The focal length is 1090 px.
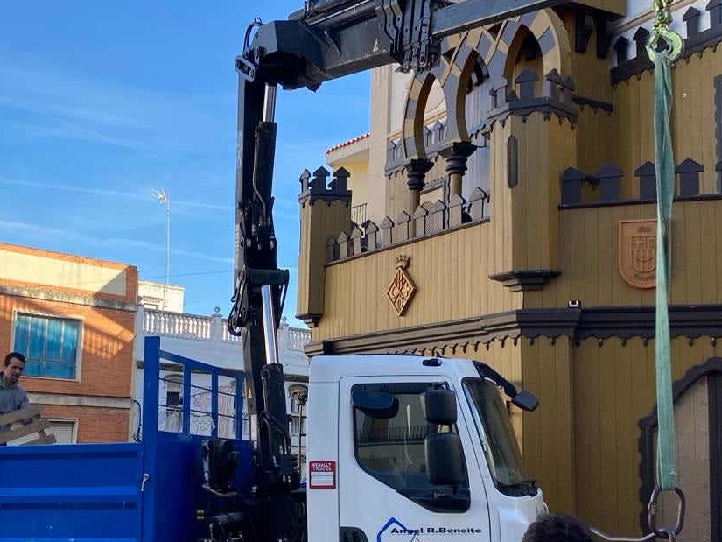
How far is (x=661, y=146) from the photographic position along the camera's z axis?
25.3 feet

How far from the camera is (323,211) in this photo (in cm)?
1392

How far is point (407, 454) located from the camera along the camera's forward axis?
7268mm

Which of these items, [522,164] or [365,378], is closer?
[365,378]

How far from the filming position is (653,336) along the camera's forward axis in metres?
10.4

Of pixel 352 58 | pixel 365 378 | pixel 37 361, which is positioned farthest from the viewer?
pixel 37 361

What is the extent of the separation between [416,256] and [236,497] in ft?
16.1

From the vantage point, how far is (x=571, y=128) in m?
11.2

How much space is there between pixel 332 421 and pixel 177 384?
162 centimetres

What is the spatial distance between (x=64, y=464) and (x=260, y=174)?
299 cm

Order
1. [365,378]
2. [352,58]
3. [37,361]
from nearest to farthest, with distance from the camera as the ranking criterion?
[365,378] → [352,58] → [37,361]

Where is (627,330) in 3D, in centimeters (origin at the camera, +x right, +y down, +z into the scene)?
(254, 57, 1054)

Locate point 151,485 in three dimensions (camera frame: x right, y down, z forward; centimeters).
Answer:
(-145, 148, 738)

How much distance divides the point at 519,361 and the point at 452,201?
7.17 ft

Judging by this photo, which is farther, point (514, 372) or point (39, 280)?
point (39, 280)

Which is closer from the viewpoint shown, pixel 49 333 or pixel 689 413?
pixel 689 413

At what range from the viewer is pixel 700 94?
509 inches

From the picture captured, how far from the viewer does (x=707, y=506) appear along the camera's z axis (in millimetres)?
10220

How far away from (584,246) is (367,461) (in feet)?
14.0

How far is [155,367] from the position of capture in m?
7.39

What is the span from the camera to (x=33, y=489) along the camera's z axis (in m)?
7.67

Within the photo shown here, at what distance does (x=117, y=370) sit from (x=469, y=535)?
25876mm

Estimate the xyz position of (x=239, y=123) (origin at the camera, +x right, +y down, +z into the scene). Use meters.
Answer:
(-1.06, -1.27, 9.41)
